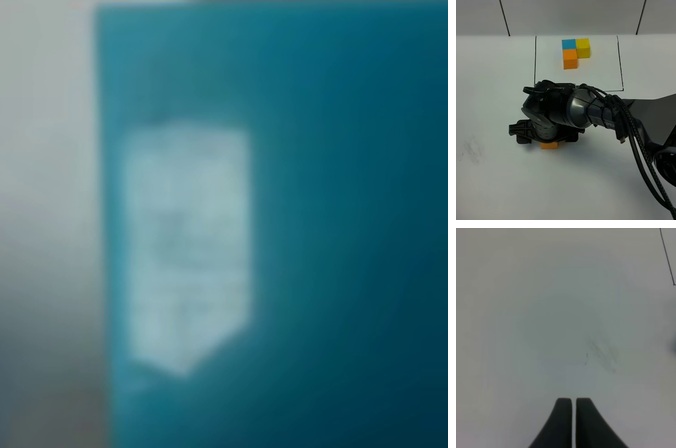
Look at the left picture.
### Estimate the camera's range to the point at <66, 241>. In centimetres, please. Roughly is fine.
13 centimetres

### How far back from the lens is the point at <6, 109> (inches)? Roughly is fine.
5 inches

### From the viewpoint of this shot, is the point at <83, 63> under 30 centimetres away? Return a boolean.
true

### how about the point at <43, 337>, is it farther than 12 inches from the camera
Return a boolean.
false

